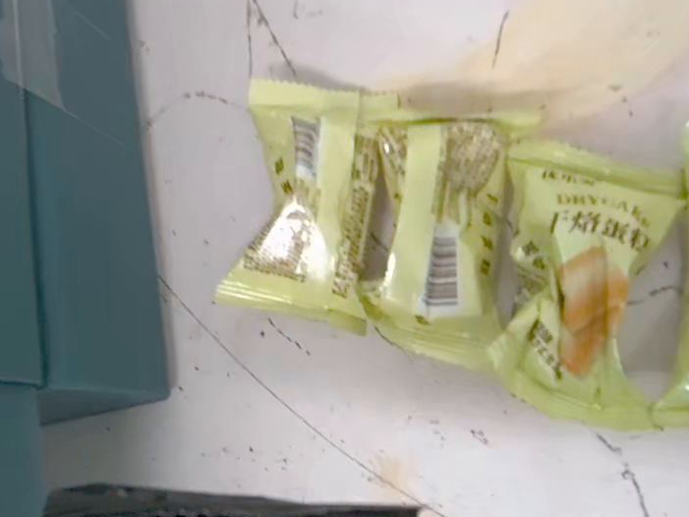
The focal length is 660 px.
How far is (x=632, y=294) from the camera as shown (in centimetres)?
22.6

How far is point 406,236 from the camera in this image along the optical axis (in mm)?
215

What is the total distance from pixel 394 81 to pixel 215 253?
9.1 cm

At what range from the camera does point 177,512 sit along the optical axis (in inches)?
3.42

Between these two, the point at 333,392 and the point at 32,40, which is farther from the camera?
the point at 333,392

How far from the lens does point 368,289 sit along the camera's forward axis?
0.739 ft

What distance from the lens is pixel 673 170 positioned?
222 mm

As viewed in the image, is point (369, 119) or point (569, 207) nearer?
point (569, 207)

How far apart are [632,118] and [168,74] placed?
0.180m

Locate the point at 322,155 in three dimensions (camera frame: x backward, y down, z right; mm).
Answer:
(-234, -32, -10)

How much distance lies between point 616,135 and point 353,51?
0.318 ft

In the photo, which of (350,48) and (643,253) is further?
(350,48)

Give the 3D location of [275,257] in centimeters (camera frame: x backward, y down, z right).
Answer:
(-23.1, 0.0, -2.5)

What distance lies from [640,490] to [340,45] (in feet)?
0.586

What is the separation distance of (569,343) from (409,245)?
0.053 meters

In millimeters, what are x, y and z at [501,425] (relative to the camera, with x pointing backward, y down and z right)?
(-225, 52, 49)

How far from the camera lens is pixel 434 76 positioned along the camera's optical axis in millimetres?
258

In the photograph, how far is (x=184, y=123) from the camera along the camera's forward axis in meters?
0.284

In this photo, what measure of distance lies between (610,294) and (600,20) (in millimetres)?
95

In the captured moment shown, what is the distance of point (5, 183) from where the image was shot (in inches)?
6.90

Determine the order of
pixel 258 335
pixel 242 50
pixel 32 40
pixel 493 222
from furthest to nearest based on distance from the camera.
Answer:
pixel 242 50, pixel 258 335, pixel 493 222, pixel 32 40

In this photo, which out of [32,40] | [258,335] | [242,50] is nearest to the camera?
[32,40]

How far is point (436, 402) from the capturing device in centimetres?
23.2
